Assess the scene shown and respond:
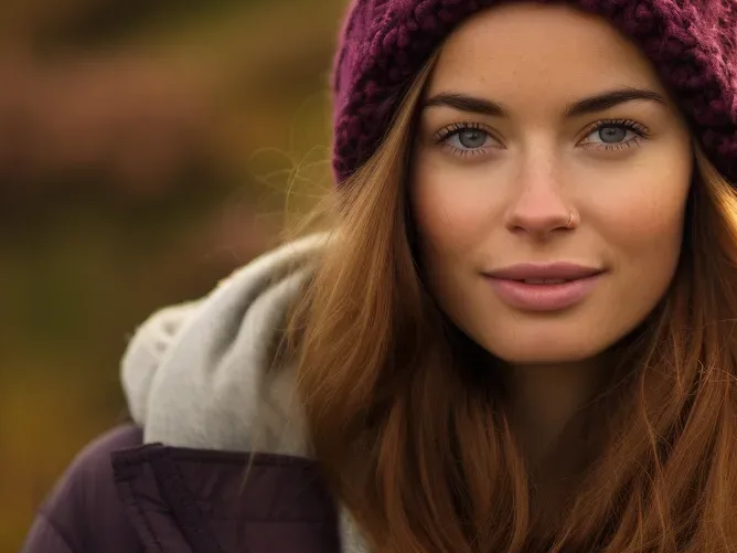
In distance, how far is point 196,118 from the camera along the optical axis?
4.56 metres

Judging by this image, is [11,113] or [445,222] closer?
[445,222]

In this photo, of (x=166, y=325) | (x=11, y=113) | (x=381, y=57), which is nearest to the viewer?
(x=381, y=57)

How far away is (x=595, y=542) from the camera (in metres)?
2.00

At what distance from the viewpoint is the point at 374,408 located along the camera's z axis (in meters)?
2.06

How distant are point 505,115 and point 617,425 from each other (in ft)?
1.63

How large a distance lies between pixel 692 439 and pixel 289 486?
1.84 feet

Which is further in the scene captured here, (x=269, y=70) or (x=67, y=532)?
(x=269, y=70)

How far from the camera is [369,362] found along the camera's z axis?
1971 mm

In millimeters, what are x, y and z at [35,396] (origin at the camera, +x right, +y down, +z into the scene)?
(-931, 342, 4213)

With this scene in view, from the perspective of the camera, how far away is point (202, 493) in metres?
1.97

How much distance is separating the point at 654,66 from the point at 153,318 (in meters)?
0.90

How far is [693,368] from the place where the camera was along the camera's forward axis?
1.98m

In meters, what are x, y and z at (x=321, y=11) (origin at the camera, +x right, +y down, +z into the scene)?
(-0.15, -0.88, 4.90)

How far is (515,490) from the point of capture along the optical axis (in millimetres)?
2029

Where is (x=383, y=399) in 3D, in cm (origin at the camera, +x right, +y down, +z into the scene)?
(2, 17, 205)

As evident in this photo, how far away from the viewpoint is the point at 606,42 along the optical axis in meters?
1.83

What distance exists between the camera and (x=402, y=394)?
2054 mm

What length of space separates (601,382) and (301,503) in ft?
1.62

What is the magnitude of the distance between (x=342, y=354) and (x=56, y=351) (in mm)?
2447

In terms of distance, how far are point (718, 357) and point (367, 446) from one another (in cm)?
51

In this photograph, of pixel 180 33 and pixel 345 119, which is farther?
pixel 180 33

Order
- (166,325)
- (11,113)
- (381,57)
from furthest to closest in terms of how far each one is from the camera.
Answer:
(11,113)
(166,325)
(381,57)
